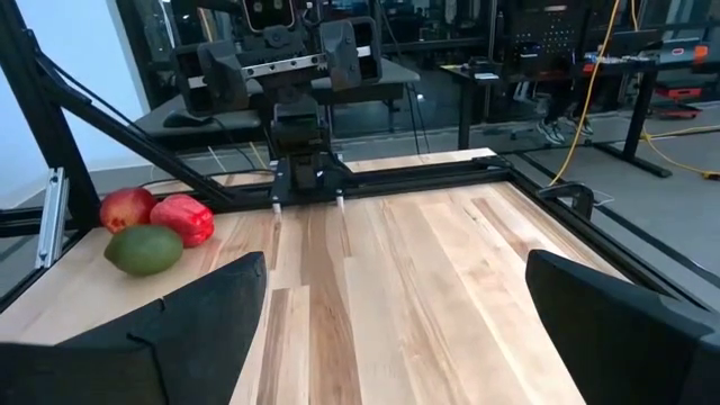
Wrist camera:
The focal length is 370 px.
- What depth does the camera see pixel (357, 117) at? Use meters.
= 3.602
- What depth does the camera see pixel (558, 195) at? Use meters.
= 0.562
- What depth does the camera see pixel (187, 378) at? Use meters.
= 0.067
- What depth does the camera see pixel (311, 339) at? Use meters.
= 0.362
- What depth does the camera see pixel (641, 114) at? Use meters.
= 2.752
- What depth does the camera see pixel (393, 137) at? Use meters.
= 3.615
